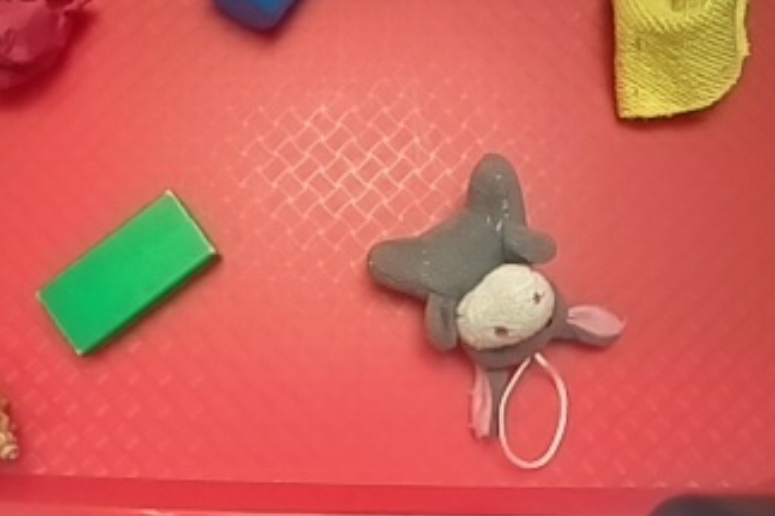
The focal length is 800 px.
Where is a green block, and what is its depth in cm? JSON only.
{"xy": [118, 282], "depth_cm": 28.9}
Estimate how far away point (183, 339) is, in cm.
30.2
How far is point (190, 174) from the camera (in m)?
0.309
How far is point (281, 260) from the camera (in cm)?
30.4
